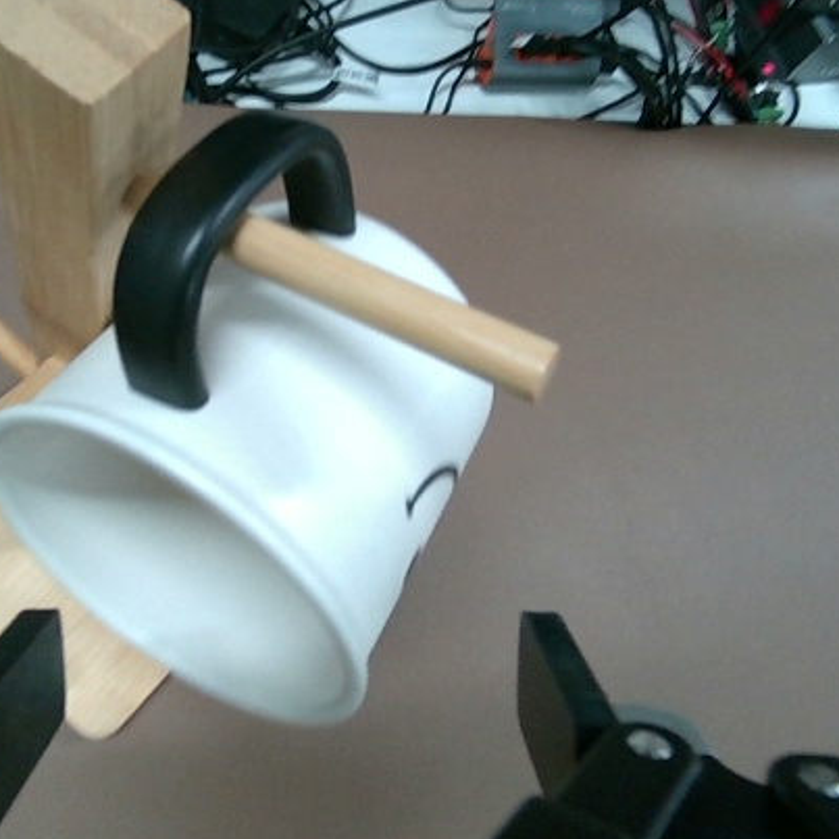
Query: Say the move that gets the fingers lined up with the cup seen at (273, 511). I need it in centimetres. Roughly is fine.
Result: 0 centimetres left / 4 centimetres up
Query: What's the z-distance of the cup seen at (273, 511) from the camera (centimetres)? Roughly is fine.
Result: 14 centimetres
